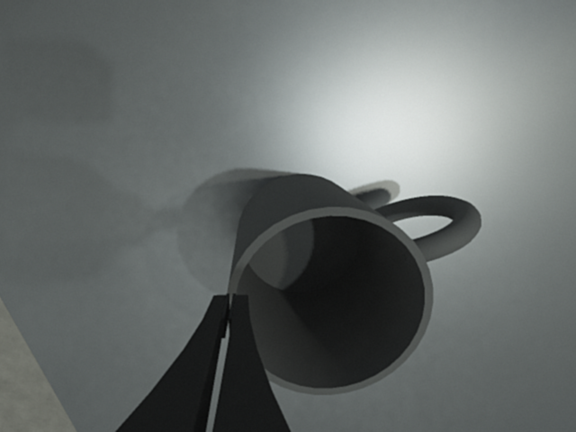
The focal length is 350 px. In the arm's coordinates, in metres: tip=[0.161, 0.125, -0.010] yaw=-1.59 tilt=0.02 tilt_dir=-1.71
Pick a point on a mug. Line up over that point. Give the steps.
Mug: at (338, 280)
Going straight down, the gripper lands at: (233, 286)
Error right in the image ≈ 0.056 m
Error up in the image ≈ -0.035 m
Image right, in the arm's axes = (cos(yaw), sin(yaw)) = (cos(-1.59), sin(-1.59)) = (-0.019, -1.000)
Image up, in the arm's axes = (-sin(yaw), cos(yaw)) = (1.000, -0.019)
Move = error right × image right + error up × image up = 0.056 × (-0.019, -1.000) + (-0.035) × (1.000, -0.019) = (-0.036, -0.055) m
Goal = tip + move = (0.161, 0.125) + (-0.036, -0.055) = (0.125, 0.070) m
Length of the move = √((-0.036)² + (-0.055)²) = 0.066 m
Already lined up (within 0.02 m)? 0.066 ≥ 0.02, so no
